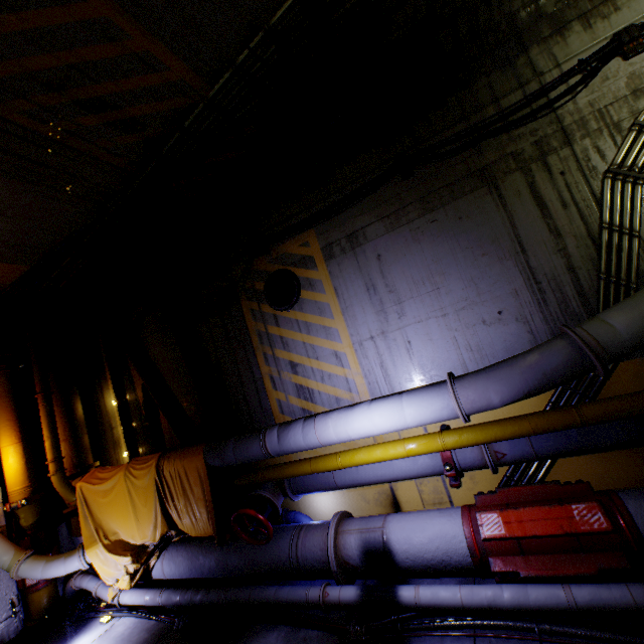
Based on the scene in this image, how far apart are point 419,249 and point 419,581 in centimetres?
475

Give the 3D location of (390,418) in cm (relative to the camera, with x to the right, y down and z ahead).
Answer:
(91, 126, 423)

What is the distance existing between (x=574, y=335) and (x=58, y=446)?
9.66 m

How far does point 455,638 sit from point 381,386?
3.10 metres

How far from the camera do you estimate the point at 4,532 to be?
21.6 feet

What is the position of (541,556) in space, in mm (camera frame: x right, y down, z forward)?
(2359, 2521, 3455)

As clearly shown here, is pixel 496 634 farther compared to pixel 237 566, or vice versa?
pixel 237 566

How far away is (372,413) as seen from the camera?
14.3 ft

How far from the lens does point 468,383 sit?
3.88 meters

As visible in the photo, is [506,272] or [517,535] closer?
[517,535]

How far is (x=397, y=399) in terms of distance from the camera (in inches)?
168

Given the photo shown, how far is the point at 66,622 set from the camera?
6141mm

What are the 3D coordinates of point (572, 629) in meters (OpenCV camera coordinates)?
(2.31, 2.84, 2.97)

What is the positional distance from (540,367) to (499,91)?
410 cm

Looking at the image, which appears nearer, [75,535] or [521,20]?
[521,20]

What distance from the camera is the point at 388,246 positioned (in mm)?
5465

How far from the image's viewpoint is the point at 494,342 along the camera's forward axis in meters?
4.80

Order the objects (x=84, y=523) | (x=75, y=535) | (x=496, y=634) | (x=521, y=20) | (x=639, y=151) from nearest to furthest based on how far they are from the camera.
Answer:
(x=496, y=634) < (x=639, y=151) < (x=521, y=20) < (x=84, y=523) < (x=75, y=535)

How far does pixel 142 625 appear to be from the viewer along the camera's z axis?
529cm

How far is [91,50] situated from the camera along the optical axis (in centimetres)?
357

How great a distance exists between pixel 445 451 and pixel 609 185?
13.3ft

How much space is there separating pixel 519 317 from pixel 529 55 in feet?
12.2

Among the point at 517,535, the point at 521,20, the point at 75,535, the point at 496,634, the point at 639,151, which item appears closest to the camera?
the point at 496,634
